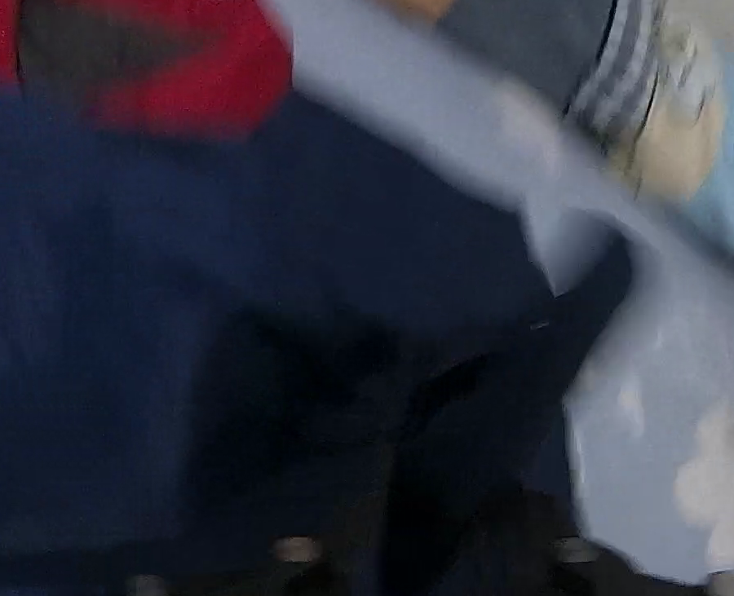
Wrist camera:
Prompt: Give me the depth of pixel (x=72, y=227). [inches]
Response: 5.9 inches

Prompt: Which one is deeper in the image, pixel (x=128, y=526) or pixel (x=615, y=43)?
Response: Pixel (x=615, y=43)

Prompt: Give the depth of pixel (x=187, y=86) relative to the camera. [inches]
Response: 8.0 inches

Prompt: Which lies at the greater depth: pixel (x=730, y=164) or pixel (x=170, y=293)?
Response: Pixel (x=730, y=164)

Prompt: Where along the depth axis is pixel (x=75, y=420), counting from the camera (inches)?
Response: 4.9 inches

